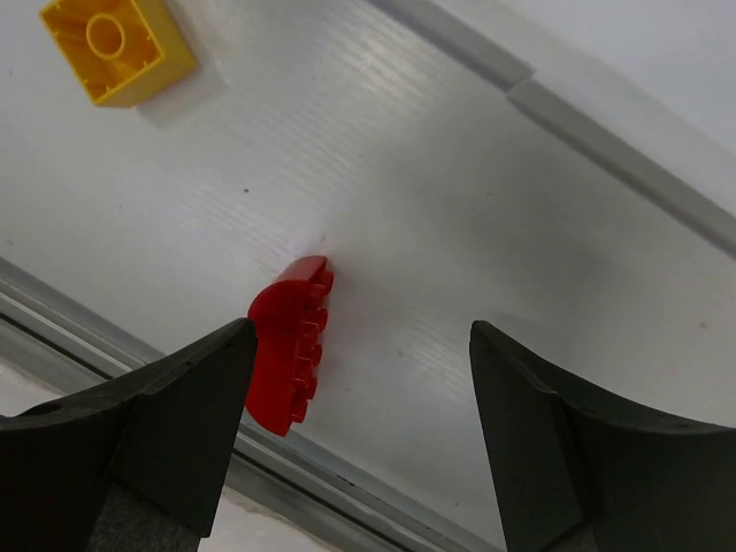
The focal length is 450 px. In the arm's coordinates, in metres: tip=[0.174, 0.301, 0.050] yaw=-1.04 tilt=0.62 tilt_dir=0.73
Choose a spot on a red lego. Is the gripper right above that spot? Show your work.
Red lego: at (288, 313)
Going straight down, the gripper lands at: (376, 298)
Error right in the image: about -0.025 m
Error up in the image: about 0.004 m
Image right, in the arm's axes = (cos(yaw), sin(yaw)) = (cos(-1.04), sin(-1.04)) = (0.506, -0.862)
Image up, in the arm's axes = (-sin(yaw), cos(yaw)) = (0.862, 0.506)
Move = error right * image right + error up * image up = -0.025 * (0.506, -0.862) + 0.004 * (0.862, 0.506) = (-0.009, 0.024) m
New position = tip + move = (0.174, 0.301) + (-0.009, 0.024) = (0.165, 0.325) m
Length of the move = sqrt((-0.009)^2 + 0.024^2) = 0.026 m
Lined up (within 0.02 m)? 0.026 >= 0.02, so no
